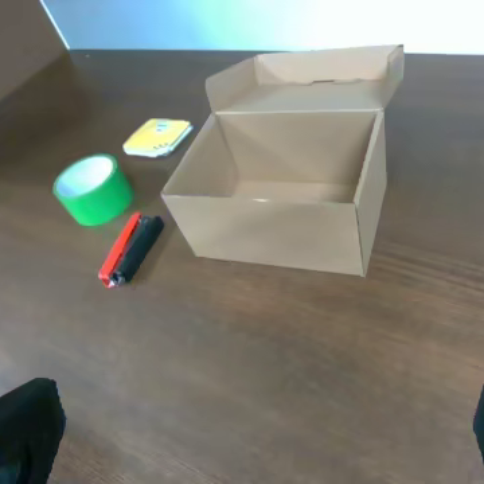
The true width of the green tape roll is 0.081 metres.
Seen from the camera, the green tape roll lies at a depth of 0.549 metres.
